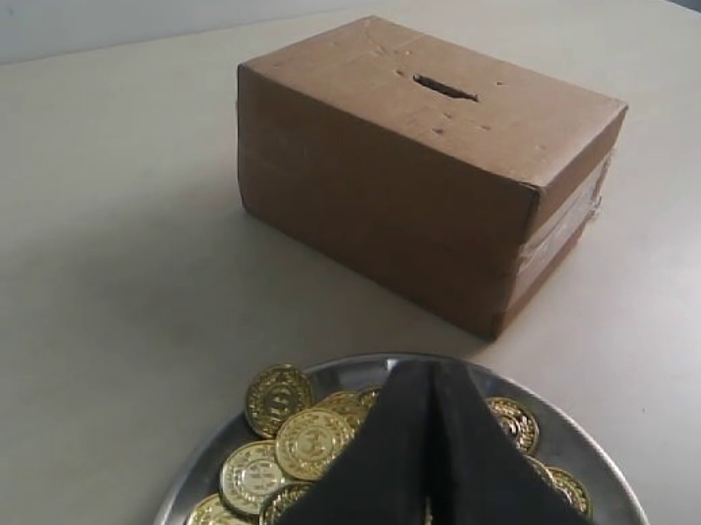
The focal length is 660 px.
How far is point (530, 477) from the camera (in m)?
0.080
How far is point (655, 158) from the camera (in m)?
0.576
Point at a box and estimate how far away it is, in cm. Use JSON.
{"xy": [407, 197], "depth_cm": 35.6}
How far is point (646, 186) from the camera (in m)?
0.537
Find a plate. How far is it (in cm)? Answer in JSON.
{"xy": [609, 479], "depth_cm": 30.2}
